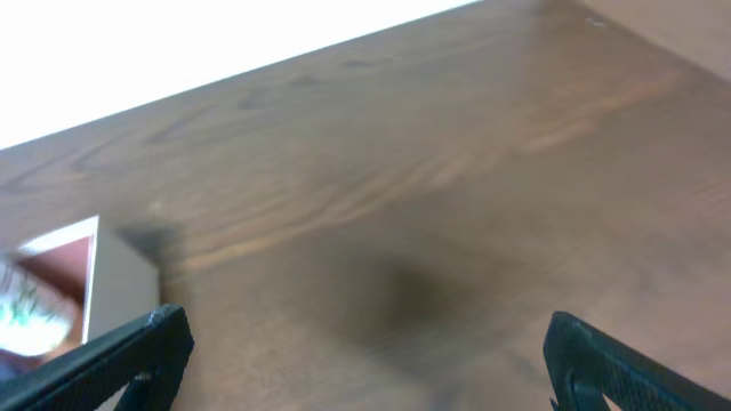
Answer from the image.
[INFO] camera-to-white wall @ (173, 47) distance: 534 mm
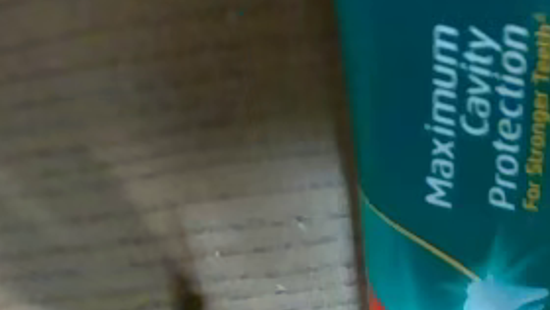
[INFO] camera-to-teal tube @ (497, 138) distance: 62 mm
